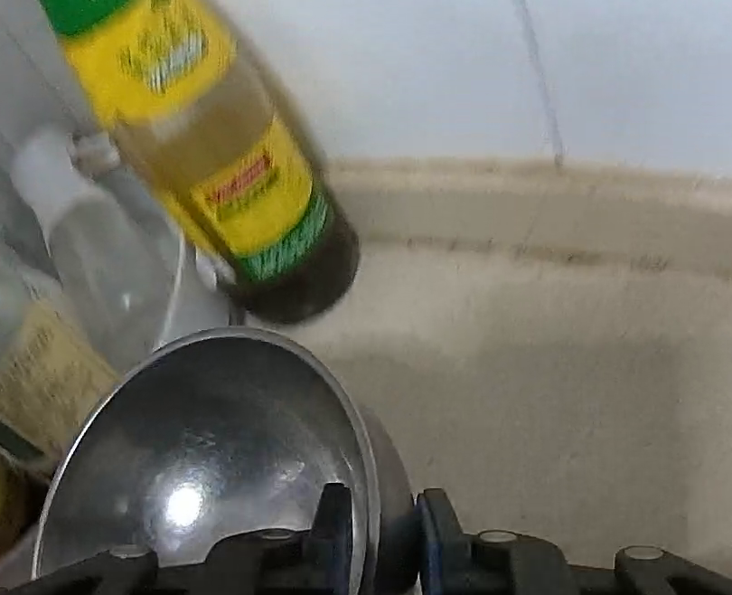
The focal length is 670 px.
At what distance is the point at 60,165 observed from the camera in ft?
1.262

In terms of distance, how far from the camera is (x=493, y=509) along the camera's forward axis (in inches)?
9.65

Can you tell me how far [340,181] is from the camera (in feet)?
1.142

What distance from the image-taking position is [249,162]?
0.924ft

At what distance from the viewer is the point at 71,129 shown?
1.417 ft

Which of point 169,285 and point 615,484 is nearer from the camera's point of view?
point 615,484

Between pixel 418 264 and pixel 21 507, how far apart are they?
22.6 cm

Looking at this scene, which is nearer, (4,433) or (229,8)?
(4,433)

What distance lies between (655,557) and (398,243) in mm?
284

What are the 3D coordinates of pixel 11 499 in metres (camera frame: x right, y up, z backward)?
(-0.157, -0.086, -0.260)

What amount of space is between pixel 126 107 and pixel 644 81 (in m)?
0.201

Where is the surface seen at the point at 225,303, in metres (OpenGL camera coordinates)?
(-0.073, -0.003, -0.346)

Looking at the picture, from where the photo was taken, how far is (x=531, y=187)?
29.3 cm

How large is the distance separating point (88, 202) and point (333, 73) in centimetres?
15.8

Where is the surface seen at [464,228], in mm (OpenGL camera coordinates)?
(48, 34, -331)

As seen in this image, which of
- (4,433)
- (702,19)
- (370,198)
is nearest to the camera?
(702,19)

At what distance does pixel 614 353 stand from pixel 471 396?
0.064 m

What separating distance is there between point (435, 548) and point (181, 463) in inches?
3.83

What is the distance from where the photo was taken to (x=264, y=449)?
17.3 cm

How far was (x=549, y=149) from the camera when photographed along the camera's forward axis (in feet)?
0.942

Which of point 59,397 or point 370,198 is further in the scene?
point 370,198

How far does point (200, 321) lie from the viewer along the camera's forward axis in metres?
0.317

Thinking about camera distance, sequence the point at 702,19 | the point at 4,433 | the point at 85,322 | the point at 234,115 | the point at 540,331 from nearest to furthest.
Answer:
1. the point at 702,19
2. the point at 4,433
3. the point at 234,115
4. the point at 540,331
5. the point at 85,322
